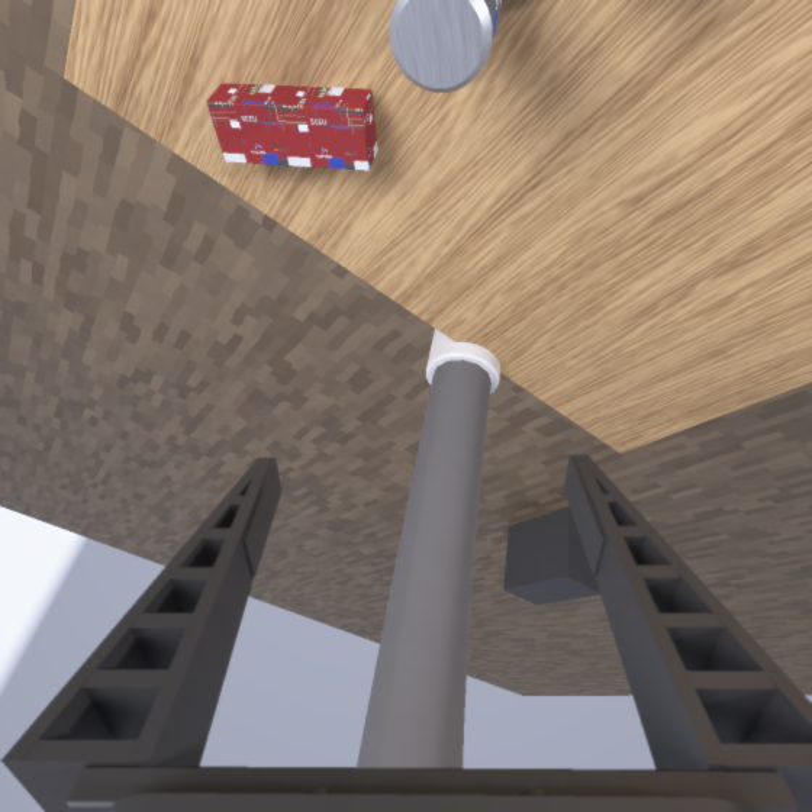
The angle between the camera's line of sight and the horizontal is 35°.
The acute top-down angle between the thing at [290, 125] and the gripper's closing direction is 1°.
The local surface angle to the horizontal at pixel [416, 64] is 0°.
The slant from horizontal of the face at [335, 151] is 0°.
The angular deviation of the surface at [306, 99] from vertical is 1°.
